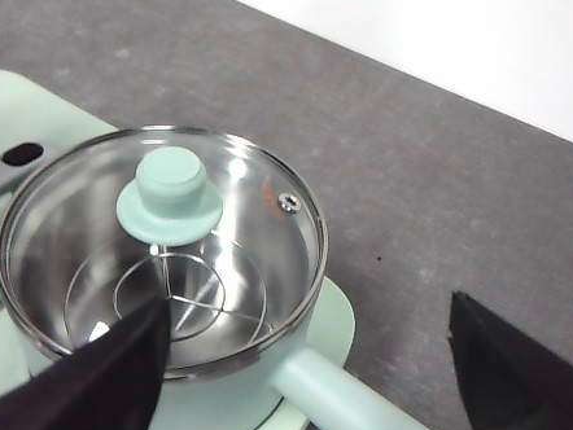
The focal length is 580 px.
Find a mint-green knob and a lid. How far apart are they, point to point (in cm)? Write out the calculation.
Mint-green knob: at (167, 205), depth ≈ 26.1 cm
Lid: at (191, 215), depth ≈ 27.0 cm
Gap in the image plane ≈ 1.0 cm
Depth gap = 27.0 − 26.1 = 0.9 cm
Distance = √(gap in the image plane² + depth gap²) = √(1.0² + 0.9²) = 1.3 cm
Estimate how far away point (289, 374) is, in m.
0.275
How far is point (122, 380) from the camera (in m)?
0.096
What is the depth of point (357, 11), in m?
0.719
